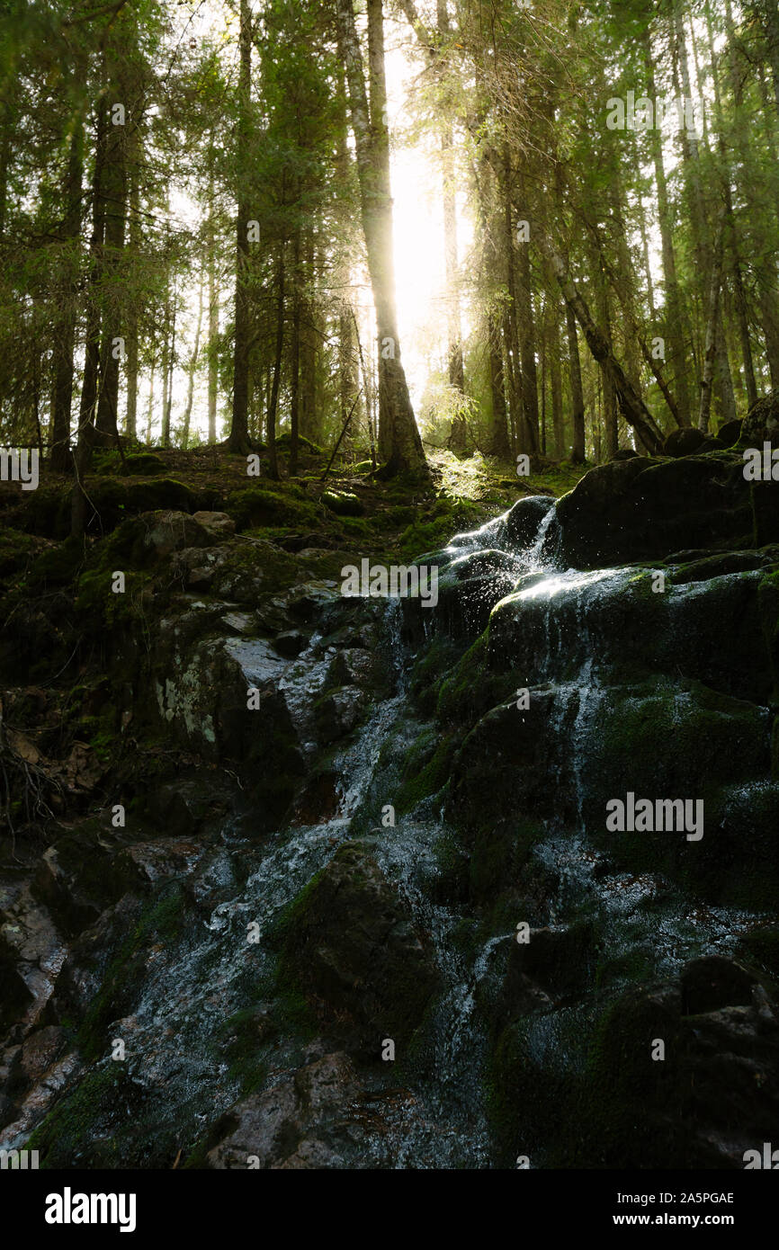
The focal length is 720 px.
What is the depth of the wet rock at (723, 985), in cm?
326.8
